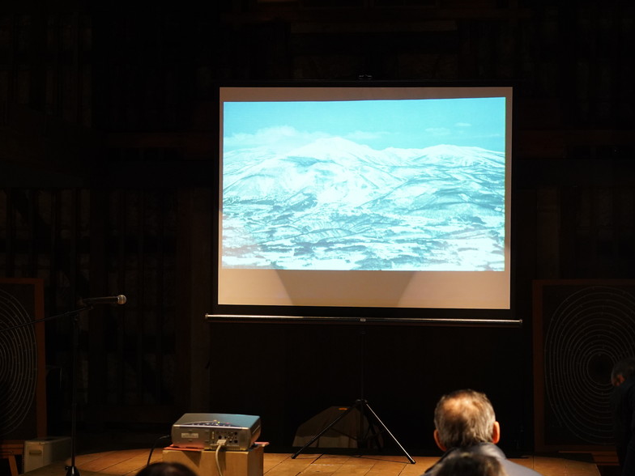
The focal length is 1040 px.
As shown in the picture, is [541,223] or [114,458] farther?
[541,223]

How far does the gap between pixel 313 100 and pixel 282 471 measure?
2.62 meters

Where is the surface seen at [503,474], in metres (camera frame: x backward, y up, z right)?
(-2.42, -0.55, 0.43)

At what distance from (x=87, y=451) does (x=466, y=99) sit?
3975 mm

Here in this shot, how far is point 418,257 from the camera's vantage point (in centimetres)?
736

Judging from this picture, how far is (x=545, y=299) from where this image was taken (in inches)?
321

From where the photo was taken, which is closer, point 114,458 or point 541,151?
point 114,458

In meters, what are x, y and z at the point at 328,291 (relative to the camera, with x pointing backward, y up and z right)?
(-7.46, -0.38, 0.08)

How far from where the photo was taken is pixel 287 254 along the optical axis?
24.6ft

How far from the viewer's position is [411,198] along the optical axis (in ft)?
24.1

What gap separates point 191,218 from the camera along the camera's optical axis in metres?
9.14

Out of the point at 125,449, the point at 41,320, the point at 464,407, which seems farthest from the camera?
the point at 125,449

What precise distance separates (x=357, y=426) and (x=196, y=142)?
9.22 feet

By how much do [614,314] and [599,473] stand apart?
1.49 m

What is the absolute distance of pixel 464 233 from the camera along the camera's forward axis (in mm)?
7299

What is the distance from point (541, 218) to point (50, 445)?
4391mm

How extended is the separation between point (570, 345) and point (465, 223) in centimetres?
151

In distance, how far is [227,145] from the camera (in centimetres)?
750

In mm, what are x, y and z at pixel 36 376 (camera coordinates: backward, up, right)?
(-7843, -1057, -2136)

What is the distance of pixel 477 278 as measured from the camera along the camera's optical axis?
287 inches

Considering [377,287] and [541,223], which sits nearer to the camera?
[377,287]

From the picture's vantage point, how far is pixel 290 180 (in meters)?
7.46

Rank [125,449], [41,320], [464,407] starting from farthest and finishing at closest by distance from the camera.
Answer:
[125,449] > [41,320] > [464,407]
